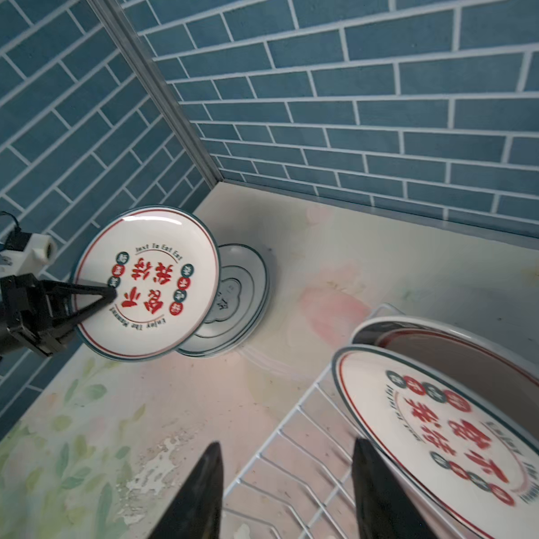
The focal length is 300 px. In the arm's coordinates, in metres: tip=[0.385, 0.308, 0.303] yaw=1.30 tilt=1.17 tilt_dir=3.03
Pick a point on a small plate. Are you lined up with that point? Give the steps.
Small plate: at (152, 255)
Going straight down, the gripper lands at: (381, 513)
Gap right in the image ≈ -0.238 m
Gap up in the image ≈ 0.269 m
Image right, in the arm's axes = (cos(yaw), sin(yaw)) = (cos(1.30), sin(1.30)) = (0.267, 0.964)
Image up, in the arm's axes = (-sin(yaw), cos(yaw)) = (-0.964, 0.267)
Move = gap right · image right + gap up · image up = -0.238 · (0.267, 0.964) + 0.269 · (-0.964, 0.267) = (-0.323, -0.158) m
Target = tip + move = (0.385, 0.308) + (-0.323, -0.158) = (0.062, 0.150) m
Distance to move = √((-0.323)² + (-0.158)²) = 0.360 m
Lined up (within 0.02 m)? 0.360 ≥ 0.02, so no
